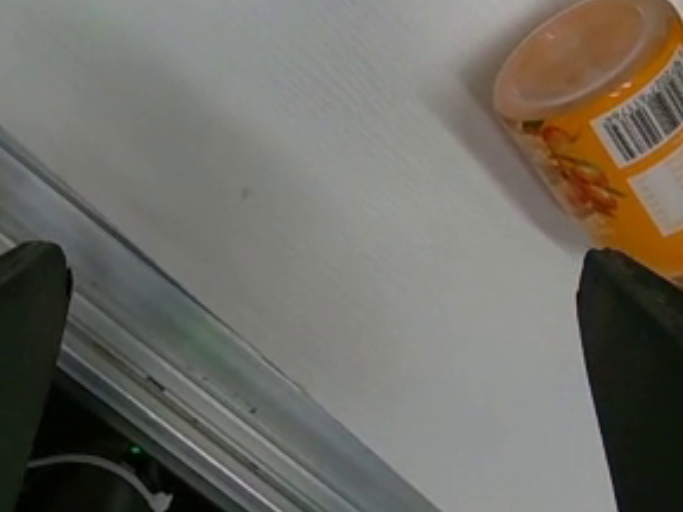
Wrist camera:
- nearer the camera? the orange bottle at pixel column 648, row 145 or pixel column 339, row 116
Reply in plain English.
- The orange bottle at pixel column 648, row 145, by the look of it.
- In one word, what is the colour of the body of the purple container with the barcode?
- Orange; it isn't purple.
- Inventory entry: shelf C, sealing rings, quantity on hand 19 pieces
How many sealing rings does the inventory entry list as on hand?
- 19 pieces
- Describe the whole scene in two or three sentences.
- An orange container with a translucent lid and a barcode lies on a pale surface at the upper right. A silvery metal rail runs diagonally along the lower left, with a dark area, a pale cable and a small green light beyond it. Two dark gripper fingers show at the left and right edges.
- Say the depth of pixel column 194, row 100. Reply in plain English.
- Somewhere near 342 mm.
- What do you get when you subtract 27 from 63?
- 36
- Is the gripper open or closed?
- Open
